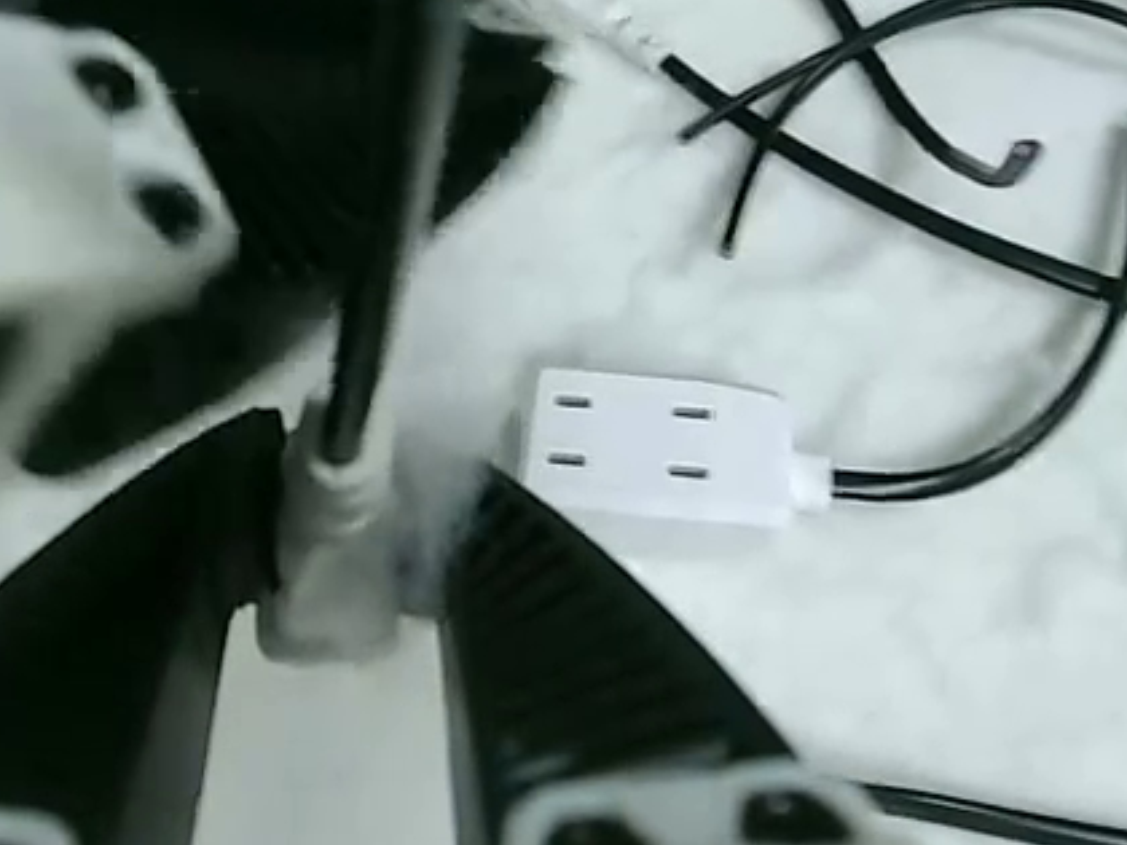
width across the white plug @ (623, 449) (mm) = 28
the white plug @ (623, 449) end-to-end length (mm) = 57
